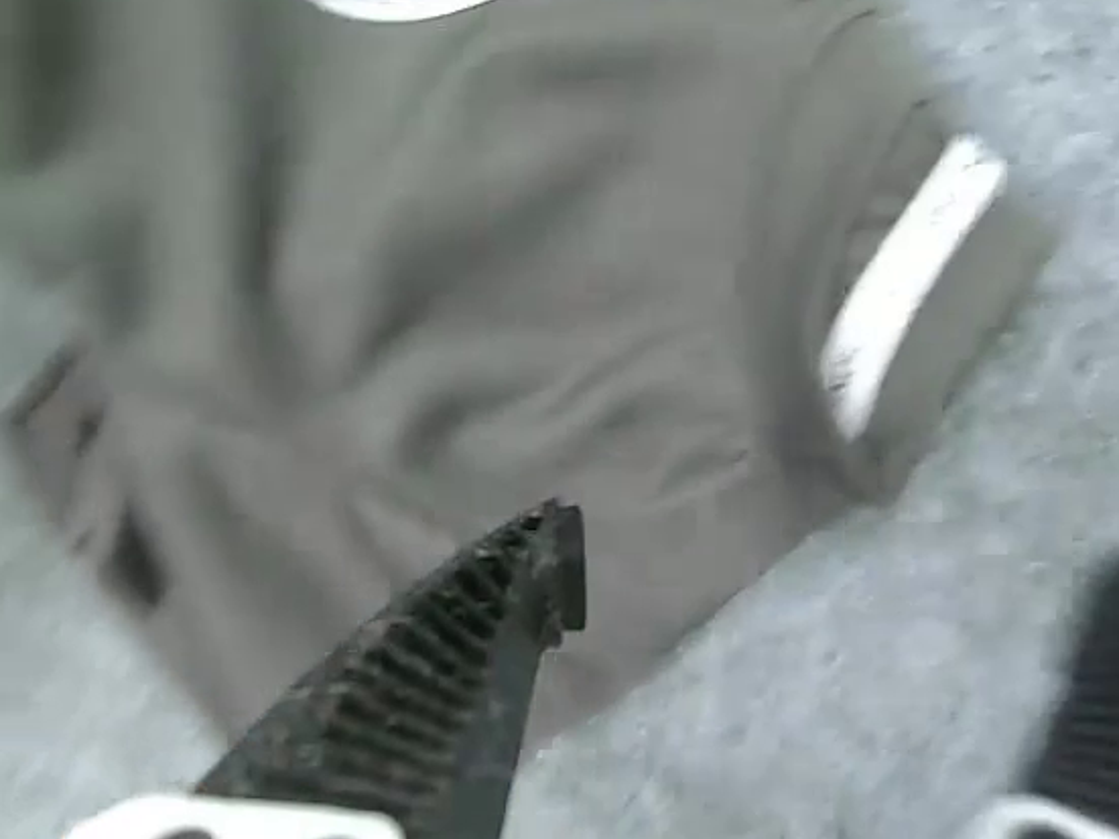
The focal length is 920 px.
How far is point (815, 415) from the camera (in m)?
0.206
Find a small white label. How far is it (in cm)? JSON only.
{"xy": [967, 179], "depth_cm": 19.6}
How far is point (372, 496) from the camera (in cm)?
20.7
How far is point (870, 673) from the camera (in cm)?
22.2
